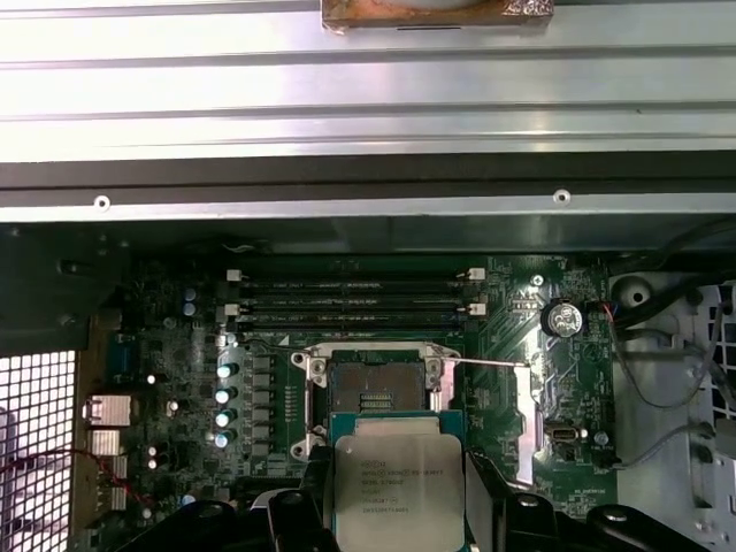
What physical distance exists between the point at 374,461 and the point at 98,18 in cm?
36.7

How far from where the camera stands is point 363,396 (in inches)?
10.79

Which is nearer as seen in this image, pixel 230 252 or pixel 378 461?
pixel 378 461

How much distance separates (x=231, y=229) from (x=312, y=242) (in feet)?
0.145

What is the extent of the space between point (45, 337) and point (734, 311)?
0.369 m

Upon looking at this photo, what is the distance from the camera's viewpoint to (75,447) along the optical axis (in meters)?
0.245

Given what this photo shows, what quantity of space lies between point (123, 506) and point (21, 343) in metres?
0.118

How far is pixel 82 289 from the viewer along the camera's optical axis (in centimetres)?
21.8

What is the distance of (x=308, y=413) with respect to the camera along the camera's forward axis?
0.272 meters

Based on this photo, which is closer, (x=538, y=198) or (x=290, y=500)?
(x=290, y=500)

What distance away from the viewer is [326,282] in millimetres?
281

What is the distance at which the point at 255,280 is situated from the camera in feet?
0.922

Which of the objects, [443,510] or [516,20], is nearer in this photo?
[443,510]

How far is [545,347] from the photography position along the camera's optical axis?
0.275 m

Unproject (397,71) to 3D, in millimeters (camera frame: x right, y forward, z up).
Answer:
(21, 315, 146)

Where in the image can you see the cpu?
(397, 483)

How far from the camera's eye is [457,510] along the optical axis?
0.149 meters

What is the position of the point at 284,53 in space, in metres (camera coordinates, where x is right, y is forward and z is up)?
(-0.058, 0.319, 0.161)
